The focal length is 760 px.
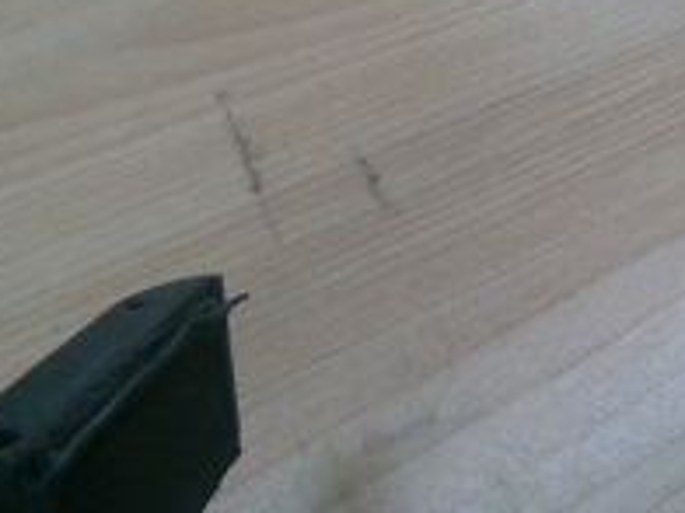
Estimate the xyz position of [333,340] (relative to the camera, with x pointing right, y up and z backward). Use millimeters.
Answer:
(-1, -15, -136)

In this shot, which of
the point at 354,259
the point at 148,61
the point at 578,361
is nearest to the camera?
the point at 578,361

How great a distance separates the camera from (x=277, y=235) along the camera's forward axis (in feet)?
0.493

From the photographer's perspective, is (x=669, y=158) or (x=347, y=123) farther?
(x=347, y=123)

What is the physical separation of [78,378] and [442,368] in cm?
6.8

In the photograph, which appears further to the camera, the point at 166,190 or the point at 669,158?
the point at 166,190

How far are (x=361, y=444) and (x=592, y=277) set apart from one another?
4.9cm

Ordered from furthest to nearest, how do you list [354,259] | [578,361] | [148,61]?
[148,61]
[354,259]
[578,361]

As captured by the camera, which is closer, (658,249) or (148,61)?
(658,249)

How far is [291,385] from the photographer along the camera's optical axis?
0.134m

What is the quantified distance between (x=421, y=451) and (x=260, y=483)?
0.087 ft

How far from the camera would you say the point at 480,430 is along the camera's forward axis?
0.122m

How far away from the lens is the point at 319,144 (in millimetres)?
159

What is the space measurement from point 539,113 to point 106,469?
4.34 inches

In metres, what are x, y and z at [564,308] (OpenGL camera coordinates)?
(0.039, -0.009, -0.129)

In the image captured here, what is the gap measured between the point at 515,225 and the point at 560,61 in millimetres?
42

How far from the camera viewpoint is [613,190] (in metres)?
0.138

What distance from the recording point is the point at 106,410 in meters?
0.073

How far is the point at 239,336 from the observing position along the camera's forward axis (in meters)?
0.142

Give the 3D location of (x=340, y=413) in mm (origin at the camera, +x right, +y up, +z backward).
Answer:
(0, -26, -130)

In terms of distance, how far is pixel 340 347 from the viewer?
136 mm

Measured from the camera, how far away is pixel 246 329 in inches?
5.58

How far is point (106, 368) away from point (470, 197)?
0.085m
